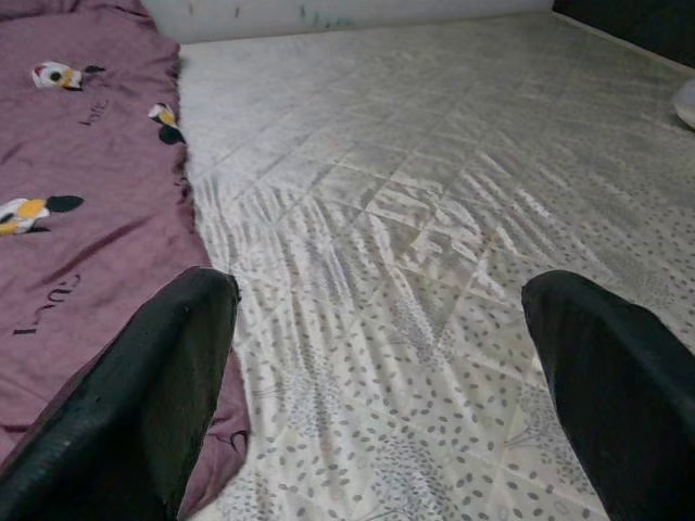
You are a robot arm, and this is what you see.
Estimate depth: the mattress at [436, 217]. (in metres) 0.649 m
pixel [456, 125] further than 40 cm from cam yes
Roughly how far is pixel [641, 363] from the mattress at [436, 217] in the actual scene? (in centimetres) 59.4 cm
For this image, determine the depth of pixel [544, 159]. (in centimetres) 77.6 cm
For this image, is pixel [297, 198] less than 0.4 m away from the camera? no
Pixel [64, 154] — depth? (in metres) 0.730 m
